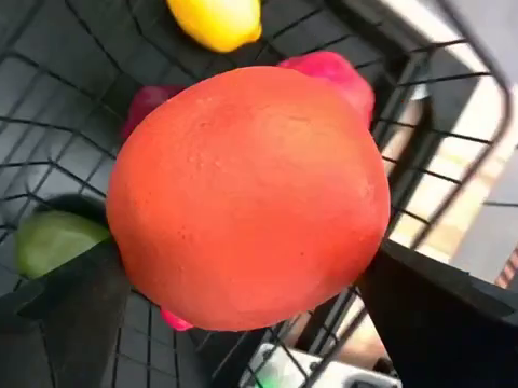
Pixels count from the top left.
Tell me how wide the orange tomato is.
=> roughly 2.7 inches
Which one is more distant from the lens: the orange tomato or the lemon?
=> The lemon, I'd say.
